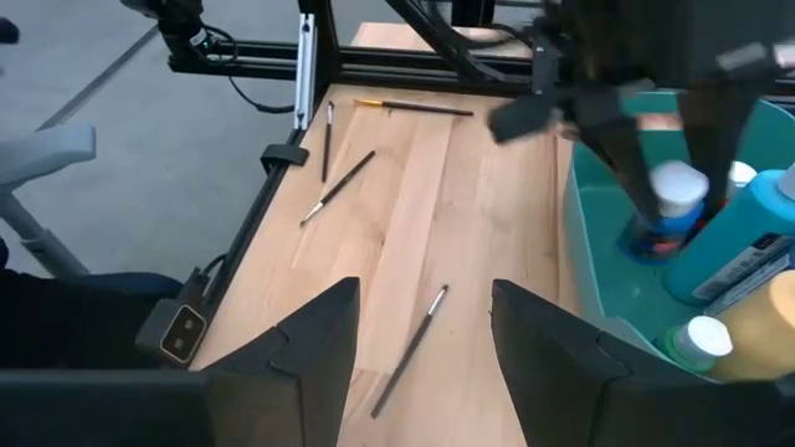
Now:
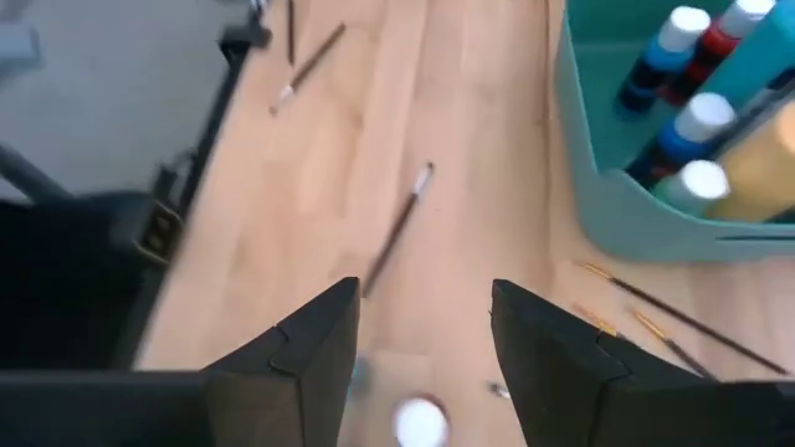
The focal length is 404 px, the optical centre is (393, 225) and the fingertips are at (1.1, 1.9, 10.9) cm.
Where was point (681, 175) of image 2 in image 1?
[684, 329]
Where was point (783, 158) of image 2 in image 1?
[779, 325]
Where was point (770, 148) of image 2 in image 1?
[767, 312]
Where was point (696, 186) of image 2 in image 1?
[698, 343]
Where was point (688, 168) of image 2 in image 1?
[691, 323]
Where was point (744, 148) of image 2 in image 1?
[744, 307]
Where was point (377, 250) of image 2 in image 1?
[391, 367]
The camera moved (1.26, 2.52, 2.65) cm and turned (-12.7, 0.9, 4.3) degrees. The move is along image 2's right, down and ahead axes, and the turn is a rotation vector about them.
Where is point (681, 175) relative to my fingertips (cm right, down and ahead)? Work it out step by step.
Match in image 1: (684, 329)
Lens distortion: small
Corrected for the turn = (684, 329) rotated by (12.7, -0.9, -4.3) degrees = (671, 216)
Shift in y = 216 - 175 = 41 px
Pixels from centre = 216 - 225 = -9 px
Depth = (focal length * move down - pixels from centre * move ahead) / shift = (404 * 2.52 - (-9) * 2.65) / 41 = (1018.08 - (-23.85)) / 41 = 1041.93 / 41 = 25.4 cm
Right of the camera: about 18.3 cm
Down from the camera: about -3.2 cm
From the fingertips = (right, down, depth) - fingertips = (18.3, -3.2, 25.4) - (1.1, 1.9, 10.9) = (17.2, -5.1, 14.5) cm
Between the fingers? no
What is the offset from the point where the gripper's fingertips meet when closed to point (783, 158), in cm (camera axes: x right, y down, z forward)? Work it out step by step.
Match in image 1: (779, 325)
Lens distortion: small
Corrected for the turn = (779, 325) rotated by (12.7, -0.9, -4.3) degrees = (762, 205)
Shift in y = 205 - 158 = 47 px
Pixels from centre = 205 - 225 = -20 px
Depth = (focal length * move down - pixels from centre * move ahead) / shift = (404 * 2.52 - (-20) * 2.65) / 47 = (1018.08 - (-53)) / 47 = 1071.08 / 47 = 22.8 cm
Right of the camera: about 22.2 cm
Down from the camera: about -3.9 cm
From the fingertips = (right, down, depth) - fingertips = (22.2, -3.9, 22.8) - (1.1, 1.9, 10.9) = (21.1, -5.8, 11.9) cm
Between the fingers? no
